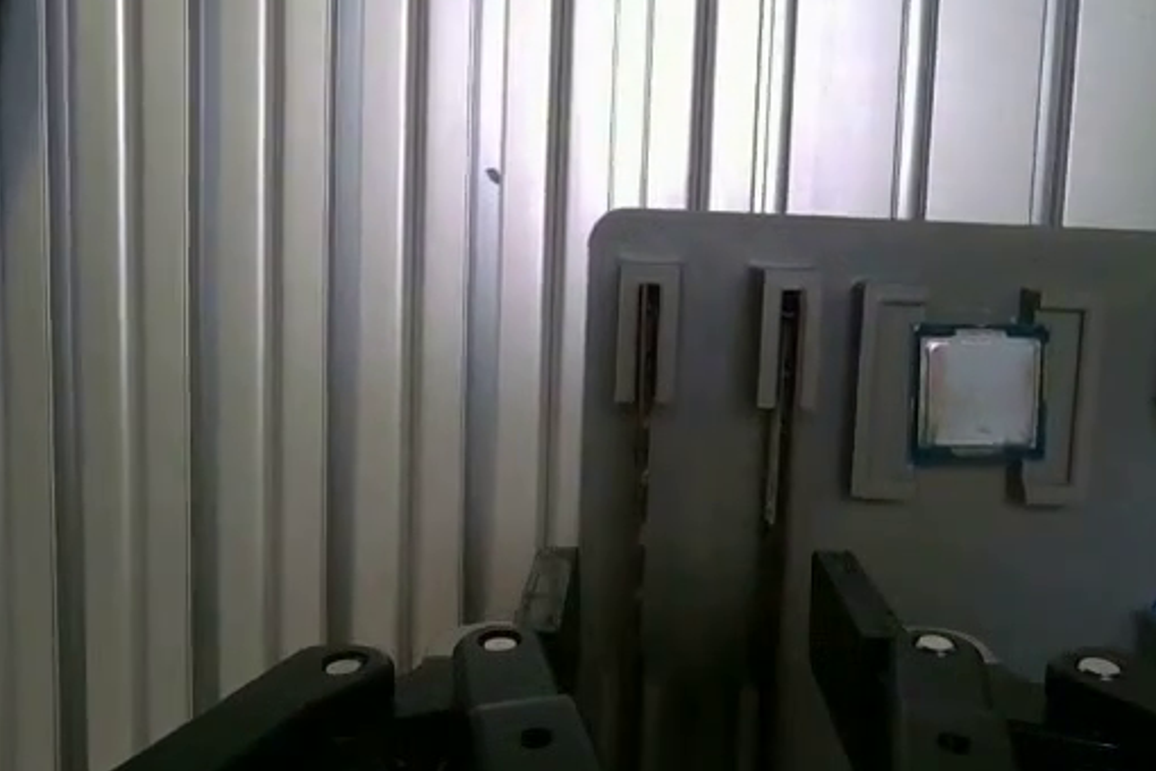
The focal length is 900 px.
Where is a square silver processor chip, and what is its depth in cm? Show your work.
Pixel: (980, 375)
Edge pixels: (978, 455), (981, 326)
Apparent size = sqrt((981 - 978)**2 + (455 - 326)**2) = 129 px
True size ~ 3.5 cm
Distance = focal length * true size / apparent size = 900 * 3.5 / 129 = 24.4 cm
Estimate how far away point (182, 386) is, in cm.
25.6
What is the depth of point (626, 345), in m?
0.225
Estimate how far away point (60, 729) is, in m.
0.265
